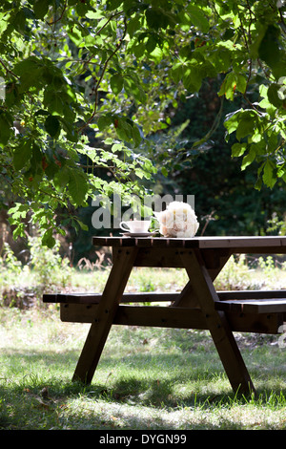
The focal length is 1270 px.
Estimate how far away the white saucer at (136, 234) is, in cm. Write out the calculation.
Opposite edges: (120, 234), (156, 233)
Actual span ≈ 23.6 cm
Apparent span = √((156 - 120)² + (234 - 233)²) = 36 px
Distance = focal length × actual span / apparent span = 1270 × 23.6 / 36 = 832.6 cm
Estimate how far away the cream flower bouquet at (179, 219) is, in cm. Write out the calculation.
Opposite edges: (156, 218), (197, 218)
Actual span ≈ 27.0 cm
Apparent span = 197 - 156 = 41 px
Distance = focal length × actual span / apparent span = 1270 × 27.0 / 41 = 836.3 cm
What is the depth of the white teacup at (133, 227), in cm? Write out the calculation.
Opposite edges: (119, 226), (150, 226)
Actual span ≈ 20.0 cm
Apparent span = 150 - 119 = 31 px
Distance = focal length × actual span / apparent span = 1270 × 20.0 / 31 = 819.4 cm
